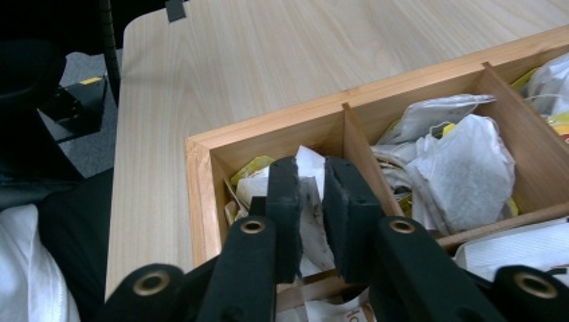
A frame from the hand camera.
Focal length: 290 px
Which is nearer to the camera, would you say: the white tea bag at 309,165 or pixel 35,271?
the white tea bag at 309,165
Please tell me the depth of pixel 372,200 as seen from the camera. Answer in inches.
~3.0 inches
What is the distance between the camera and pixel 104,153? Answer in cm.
~106.7 centimetres
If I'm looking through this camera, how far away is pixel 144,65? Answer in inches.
~12.0 inches
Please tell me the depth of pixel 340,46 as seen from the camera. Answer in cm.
~27.1 centimetres
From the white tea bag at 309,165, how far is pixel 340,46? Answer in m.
~0.189 metres
